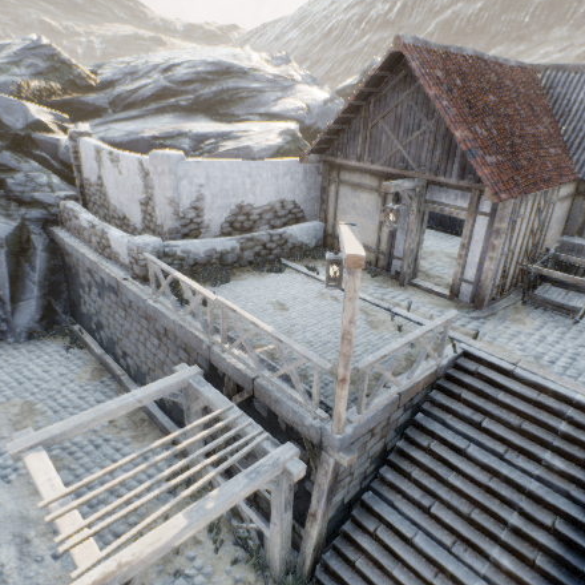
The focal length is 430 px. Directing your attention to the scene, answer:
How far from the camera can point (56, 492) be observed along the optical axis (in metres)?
5.90

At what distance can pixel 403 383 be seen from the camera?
7519 mm

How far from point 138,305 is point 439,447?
790 cm

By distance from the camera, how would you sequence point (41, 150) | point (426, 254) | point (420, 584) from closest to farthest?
point (420, 584), point (426, 254), point (41, 150)

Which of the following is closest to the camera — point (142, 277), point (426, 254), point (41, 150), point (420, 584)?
point (420, 584)

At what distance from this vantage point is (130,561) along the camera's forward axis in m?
4.96

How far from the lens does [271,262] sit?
515 inches

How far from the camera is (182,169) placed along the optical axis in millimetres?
11330

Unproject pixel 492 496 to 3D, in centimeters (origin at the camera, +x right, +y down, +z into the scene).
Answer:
(355, 361, 733)

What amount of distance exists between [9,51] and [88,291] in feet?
53.7

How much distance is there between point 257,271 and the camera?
12.6 metres

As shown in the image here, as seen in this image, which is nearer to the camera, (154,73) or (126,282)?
(126,282)

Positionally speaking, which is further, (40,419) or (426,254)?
(426,254)

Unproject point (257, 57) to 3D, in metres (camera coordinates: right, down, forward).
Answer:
(-2.22, -15.14, 27.82)

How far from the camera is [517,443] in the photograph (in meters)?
7.53

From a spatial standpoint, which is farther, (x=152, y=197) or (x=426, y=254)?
(x=426, y=254)

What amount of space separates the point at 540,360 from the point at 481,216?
359 centimetres

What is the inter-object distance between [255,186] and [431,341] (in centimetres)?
732

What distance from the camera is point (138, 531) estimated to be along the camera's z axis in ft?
17.5

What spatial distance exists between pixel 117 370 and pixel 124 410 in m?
5.83

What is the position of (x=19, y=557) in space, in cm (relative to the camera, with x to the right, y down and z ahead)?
(-509, 497, 808)

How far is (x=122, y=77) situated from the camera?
25.6 meters

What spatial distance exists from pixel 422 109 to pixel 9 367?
14.0 metres
